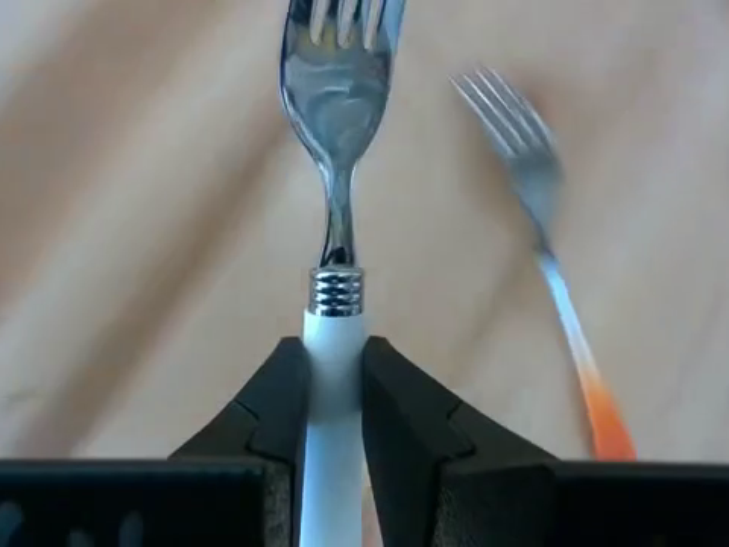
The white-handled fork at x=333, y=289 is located 22 mm from the end effector's fingertips.
